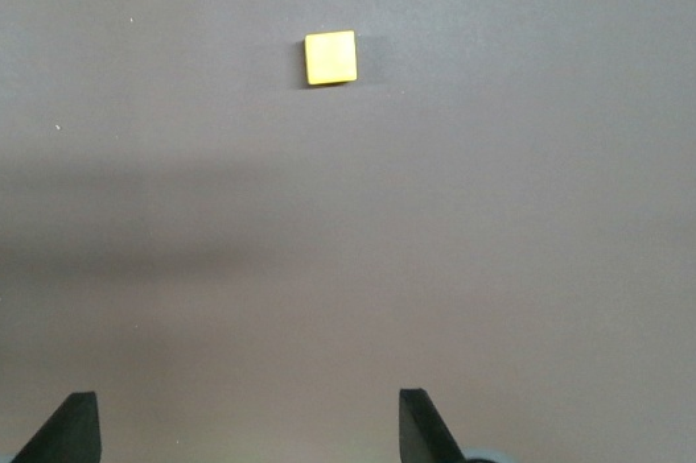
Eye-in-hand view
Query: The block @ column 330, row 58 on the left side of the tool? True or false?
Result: False.
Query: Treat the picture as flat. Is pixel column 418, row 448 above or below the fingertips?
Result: Below.
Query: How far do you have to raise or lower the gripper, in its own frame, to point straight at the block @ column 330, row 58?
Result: Up by 7.0 inches.
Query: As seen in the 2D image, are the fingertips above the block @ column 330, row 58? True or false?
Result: False.
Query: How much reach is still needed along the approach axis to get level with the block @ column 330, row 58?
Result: 15.4 inches.
